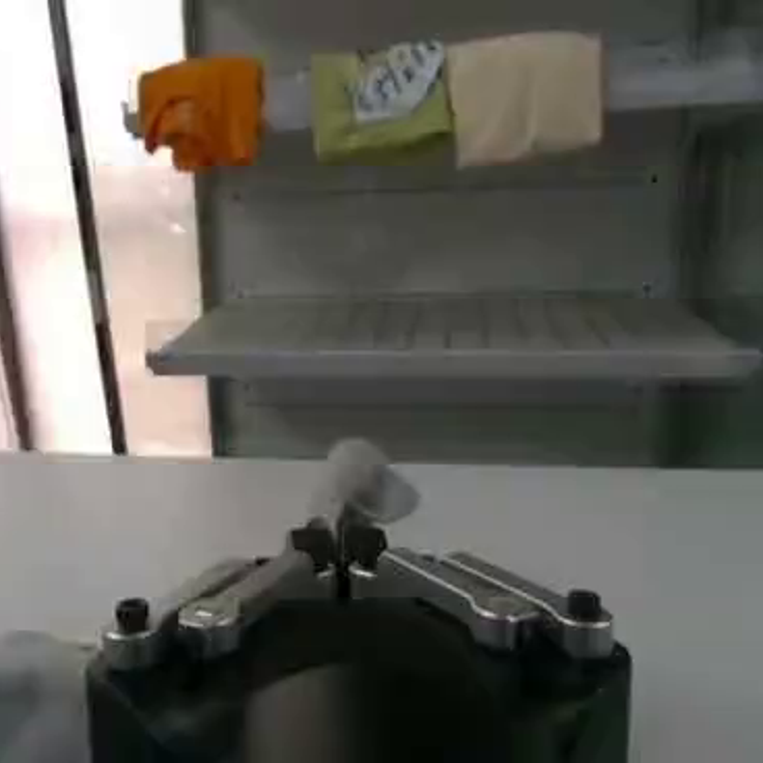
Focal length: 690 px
Prompt: Grasp planning: width of the fabric at 378,94? Reply in plain English.
Response: 17.9 centimetres or so.

Prompt: distance camera the cloth at 525,77
Reply in plain English.
Response: About 89.0 centimetres from the camera.

